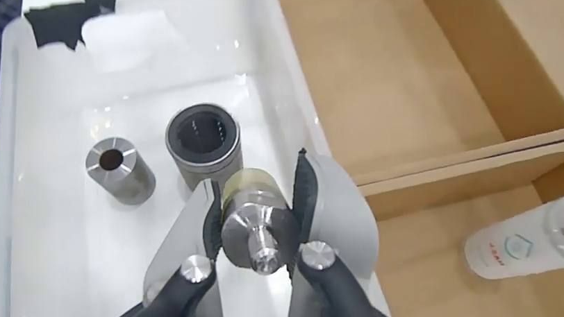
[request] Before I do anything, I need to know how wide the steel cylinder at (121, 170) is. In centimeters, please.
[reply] ~3.6 centimeters
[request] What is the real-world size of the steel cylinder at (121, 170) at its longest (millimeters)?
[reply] ~58 millimeters
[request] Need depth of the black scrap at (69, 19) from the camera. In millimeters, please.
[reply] ~238 millimeters
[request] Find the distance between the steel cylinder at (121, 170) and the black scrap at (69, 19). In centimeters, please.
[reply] ~11.8 centimeters
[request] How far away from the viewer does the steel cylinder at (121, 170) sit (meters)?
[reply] ~0.240 meters
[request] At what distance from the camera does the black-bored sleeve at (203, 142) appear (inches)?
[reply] ~10.4 inches
